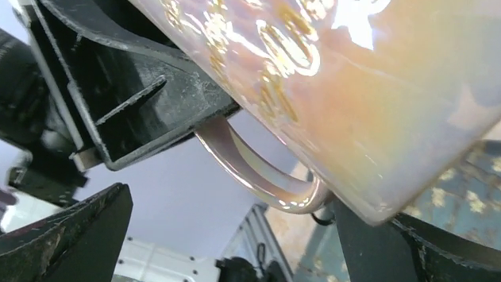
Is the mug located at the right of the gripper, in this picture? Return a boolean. True
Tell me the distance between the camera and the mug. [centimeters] Approximately 4.8 cm.
